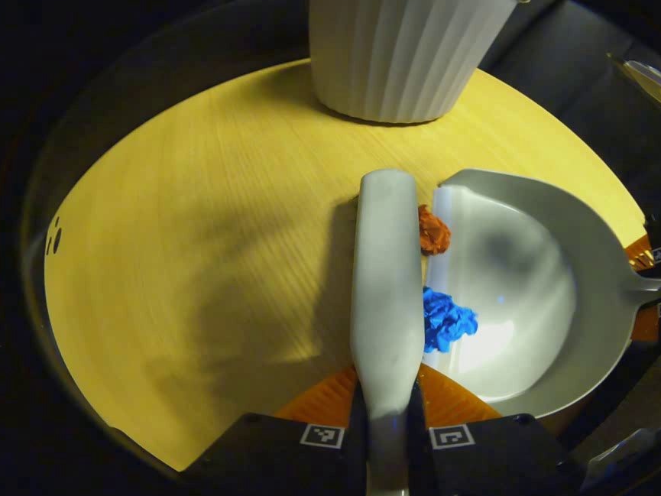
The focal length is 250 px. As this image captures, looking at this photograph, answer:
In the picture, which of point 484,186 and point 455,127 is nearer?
point 484,186

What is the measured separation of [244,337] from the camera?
16.0cm

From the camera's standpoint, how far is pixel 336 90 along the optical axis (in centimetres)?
20.3

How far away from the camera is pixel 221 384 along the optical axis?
0.15m

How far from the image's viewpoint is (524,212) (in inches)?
6.43

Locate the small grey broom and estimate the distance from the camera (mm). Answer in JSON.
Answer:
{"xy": [384, 273], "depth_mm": 115}

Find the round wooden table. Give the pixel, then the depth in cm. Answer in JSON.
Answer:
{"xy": [202, 228], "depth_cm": 19.7}

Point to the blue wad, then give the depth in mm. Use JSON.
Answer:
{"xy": [447, 320], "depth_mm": 132}

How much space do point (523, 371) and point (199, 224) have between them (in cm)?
30.6

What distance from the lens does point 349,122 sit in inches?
9.28

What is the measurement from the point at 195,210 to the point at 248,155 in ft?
0.26

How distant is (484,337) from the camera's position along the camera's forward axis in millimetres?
138

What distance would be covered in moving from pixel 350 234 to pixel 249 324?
0.11 metres

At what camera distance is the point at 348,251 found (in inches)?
7.02

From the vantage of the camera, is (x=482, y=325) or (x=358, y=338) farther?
(x=482, y=325)

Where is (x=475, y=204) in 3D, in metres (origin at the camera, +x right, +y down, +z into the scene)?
(0.121, -0.044, 0.178)

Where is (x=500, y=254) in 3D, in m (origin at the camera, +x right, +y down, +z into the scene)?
(0.133, 0.005, 0.159)

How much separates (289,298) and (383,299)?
81 mm

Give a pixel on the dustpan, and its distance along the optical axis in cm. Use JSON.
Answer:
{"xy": [529, 296], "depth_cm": 14.0}

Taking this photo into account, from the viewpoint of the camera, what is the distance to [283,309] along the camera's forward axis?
6.54 inches

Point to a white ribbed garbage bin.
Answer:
(400, 44)
